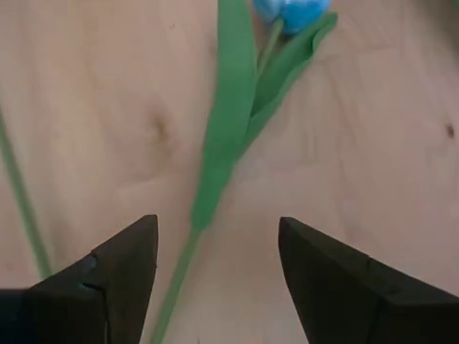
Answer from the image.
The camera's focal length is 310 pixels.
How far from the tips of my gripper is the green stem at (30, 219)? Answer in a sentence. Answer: Measured at the fingertips, my distance to the green stem at (30, 219) is 0.096 m.
